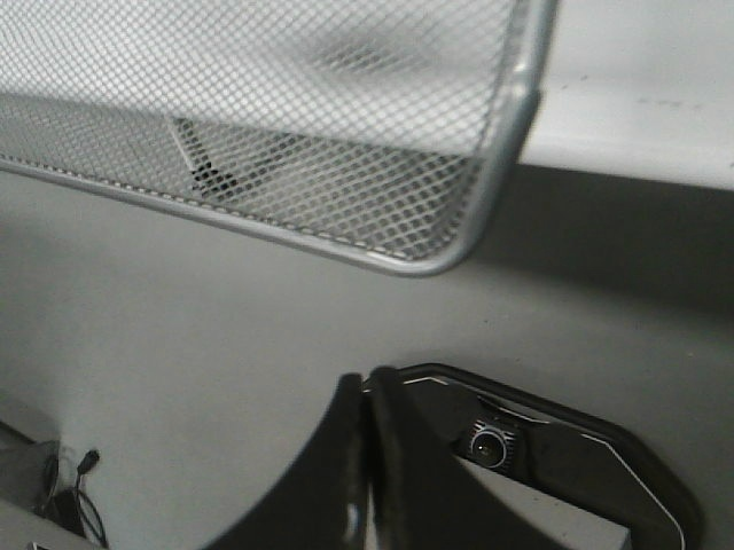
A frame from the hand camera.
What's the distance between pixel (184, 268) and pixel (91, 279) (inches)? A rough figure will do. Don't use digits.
twelve inches
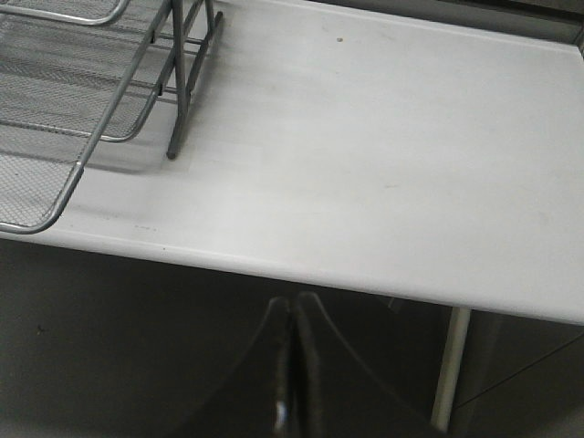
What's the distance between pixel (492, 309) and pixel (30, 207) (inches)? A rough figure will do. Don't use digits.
eighteen inches
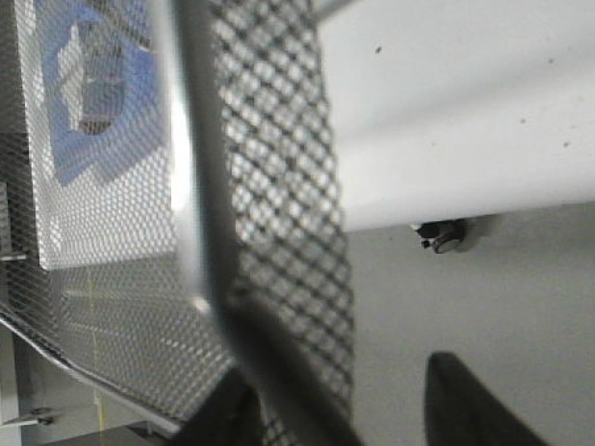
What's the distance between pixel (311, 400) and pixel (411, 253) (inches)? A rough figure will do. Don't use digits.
fifty-three inches
